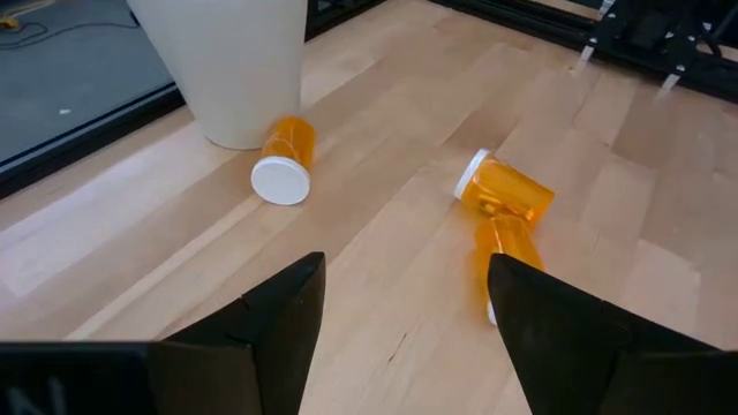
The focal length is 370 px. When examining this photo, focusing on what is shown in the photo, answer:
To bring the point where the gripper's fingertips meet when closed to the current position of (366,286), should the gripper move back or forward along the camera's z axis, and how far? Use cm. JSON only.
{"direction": "forward", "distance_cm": 15.6}

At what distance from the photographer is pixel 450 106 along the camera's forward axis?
0.419 metres

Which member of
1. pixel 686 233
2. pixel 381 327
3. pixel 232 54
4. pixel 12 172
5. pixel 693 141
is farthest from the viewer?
pixel 693 141

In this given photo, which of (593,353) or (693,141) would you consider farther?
(693,141)

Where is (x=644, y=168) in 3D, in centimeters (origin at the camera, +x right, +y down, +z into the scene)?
(27.4, -4.3, 37.3)

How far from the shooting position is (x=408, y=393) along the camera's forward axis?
22.1 cm

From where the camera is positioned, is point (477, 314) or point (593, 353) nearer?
point (593, 353)

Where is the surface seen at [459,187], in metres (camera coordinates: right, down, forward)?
(0.073, -0.021, 0.315)

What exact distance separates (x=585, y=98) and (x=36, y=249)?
561 millimetres

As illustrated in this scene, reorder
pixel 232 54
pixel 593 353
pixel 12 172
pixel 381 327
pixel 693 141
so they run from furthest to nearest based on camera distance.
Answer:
pixel 693 141
pixel 12 172
pixel 232 54
pixel 381 327
pixel 593 353

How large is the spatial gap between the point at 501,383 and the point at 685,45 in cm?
51.1

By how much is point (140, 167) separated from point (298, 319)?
0.313 metres

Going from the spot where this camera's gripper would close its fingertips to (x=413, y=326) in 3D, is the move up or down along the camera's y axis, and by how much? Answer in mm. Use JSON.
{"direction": "down", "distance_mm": 58}

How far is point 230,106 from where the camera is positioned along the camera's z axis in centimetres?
30.7

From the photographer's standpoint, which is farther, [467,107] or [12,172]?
[467,107]

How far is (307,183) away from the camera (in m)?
0.293

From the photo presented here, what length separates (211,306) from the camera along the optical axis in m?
0.248

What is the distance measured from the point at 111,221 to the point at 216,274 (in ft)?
0.333

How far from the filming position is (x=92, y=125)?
33.4 cm

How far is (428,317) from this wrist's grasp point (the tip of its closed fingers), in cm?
15.6

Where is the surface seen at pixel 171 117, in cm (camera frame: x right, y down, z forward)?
(-20.3, -9.5, 37.3)

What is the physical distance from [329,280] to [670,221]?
0.304 metres

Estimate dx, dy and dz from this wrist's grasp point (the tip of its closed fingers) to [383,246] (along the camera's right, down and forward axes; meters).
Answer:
(-0.002, 0.008, 0.180)

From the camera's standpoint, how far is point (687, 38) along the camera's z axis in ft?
1.534

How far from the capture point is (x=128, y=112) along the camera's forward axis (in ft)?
1.142

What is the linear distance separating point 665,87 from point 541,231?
0.344m

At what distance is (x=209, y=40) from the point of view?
0.840 ft
